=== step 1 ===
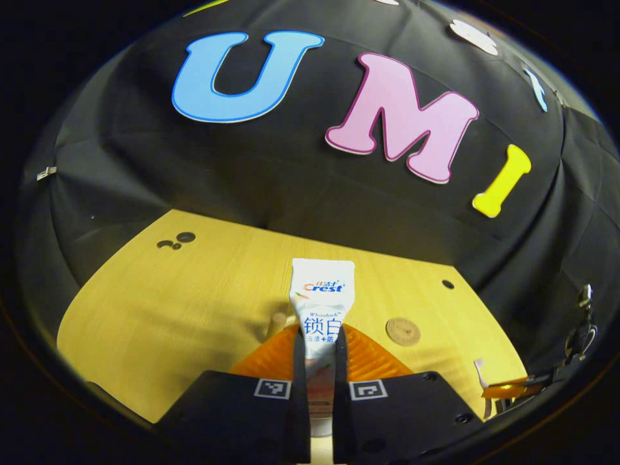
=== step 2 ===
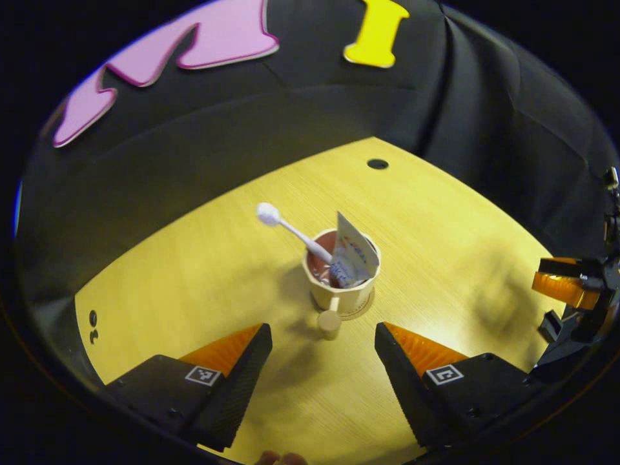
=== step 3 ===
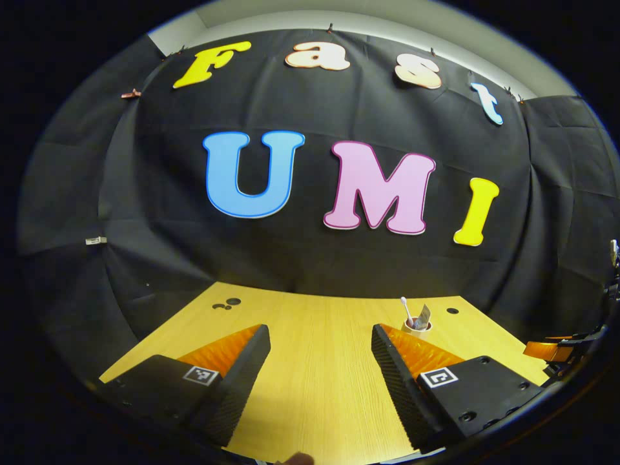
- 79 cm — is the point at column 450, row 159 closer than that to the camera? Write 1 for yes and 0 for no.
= 1
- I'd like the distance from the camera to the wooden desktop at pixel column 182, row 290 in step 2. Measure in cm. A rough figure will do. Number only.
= 30
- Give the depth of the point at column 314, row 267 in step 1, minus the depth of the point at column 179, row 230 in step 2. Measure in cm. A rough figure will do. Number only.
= -23
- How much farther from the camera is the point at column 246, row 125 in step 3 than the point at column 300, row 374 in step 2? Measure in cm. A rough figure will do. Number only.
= 36
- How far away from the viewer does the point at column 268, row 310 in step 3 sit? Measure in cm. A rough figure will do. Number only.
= 63
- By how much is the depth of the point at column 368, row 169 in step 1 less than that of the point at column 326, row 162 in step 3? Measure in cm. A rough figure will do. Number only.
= 13
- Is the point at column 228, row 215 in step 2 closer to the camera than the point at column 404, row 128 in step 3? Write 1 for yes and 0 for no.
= 1
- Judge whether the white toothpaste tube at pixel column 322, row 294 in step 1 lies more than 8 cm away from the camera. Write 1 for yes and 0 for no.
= 1
